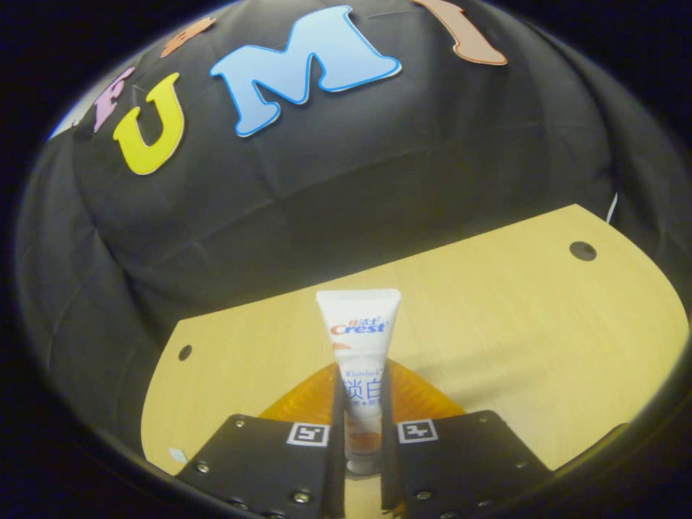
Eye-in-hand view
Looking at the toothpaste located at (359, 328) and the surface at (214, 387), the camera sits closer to the toothpaste located at (359, 328).
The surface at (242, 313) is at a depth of 0.483 m.
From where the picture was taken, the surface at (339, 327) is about 0.116 m away.
